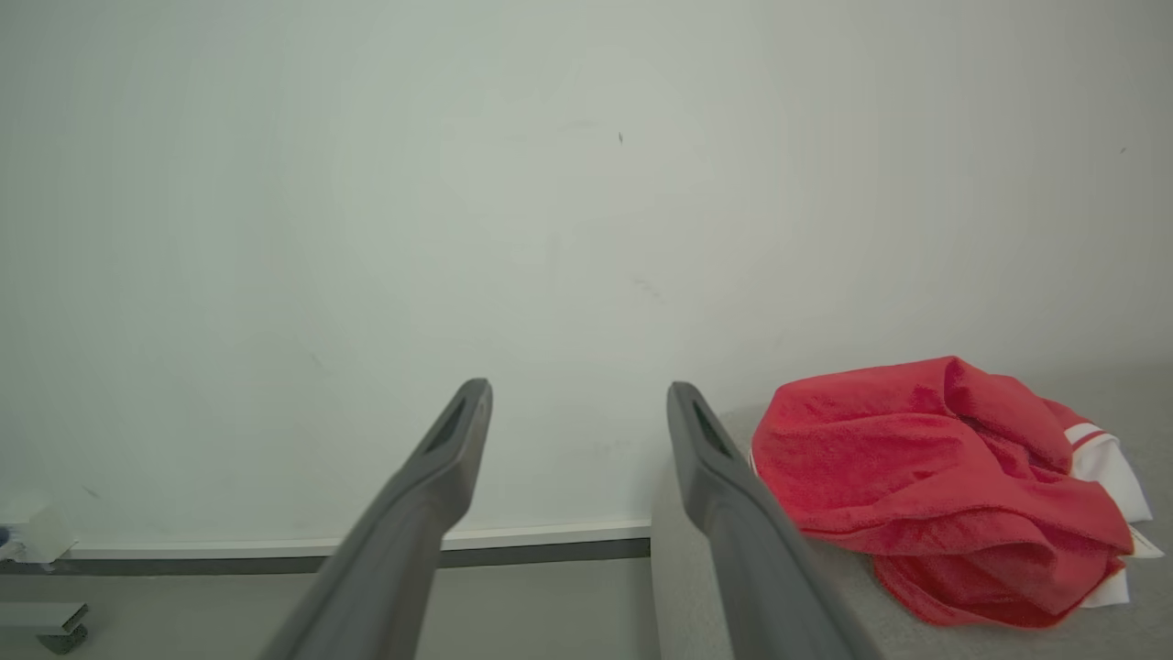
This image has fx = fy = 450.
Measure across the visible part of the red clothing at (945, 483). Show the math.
Real size ~ 13.7 cm
Opposite edges: (878, 576), (1019, 382)
Size in the image = sqrt((1019 - 878)**2 + (576 - 382)**2) = 240 px
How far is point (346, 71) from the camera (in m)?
0.44
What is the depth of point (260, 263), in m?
0.53
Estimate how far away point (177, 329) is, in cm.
56.4
